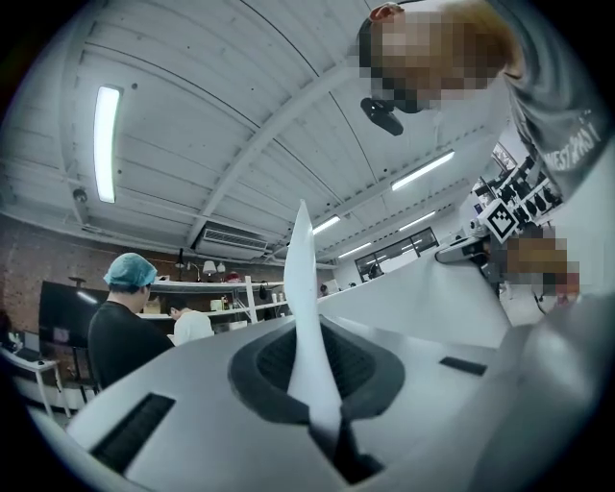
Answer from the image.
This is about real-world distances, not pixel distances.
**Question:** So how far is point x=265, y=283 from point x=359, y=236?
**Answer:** 10.1 ft

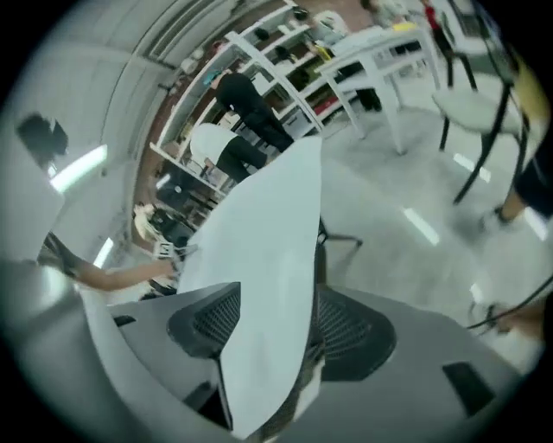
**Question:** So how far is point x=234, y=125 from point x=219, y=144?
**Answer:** 2.4 ft

